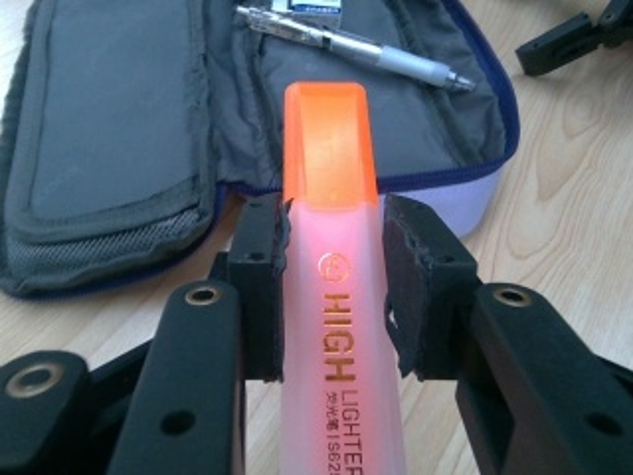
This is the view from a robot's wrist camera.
Prompt: Say the depth of the orange highlighter @ (337, 297). Reply in plain English.
Response: Estimated at 4 in.

Prompt: Give me the depth of the open pencil case @ (133, 139). Reply in plain English.
Response: Approximately 7 in.

Prompt: Looking at this photo, is the spot at (481, 317) or the spot at (177, 167) farther from where the picture was taken? Reply in plain English.
Response: I think the spot at (177, 167).

Prompt: Is the spot at (40, 101) less than 10 in out from the lens? (Y/N)
Response: Y

Prompt: Estimate the camera's range to the spot at (509, 99). Reply in plain English.
Response: 8 in from the camera.

Prompt: Give the depth of the spot at (210, 24) relative to the camera. Reply in plain English.
Response: It's 9 in away.

Prompt: Could you estimate how far the spot at (548, 192) is from the camera? Reply in plain English.
Response: Estimated at 9 in.

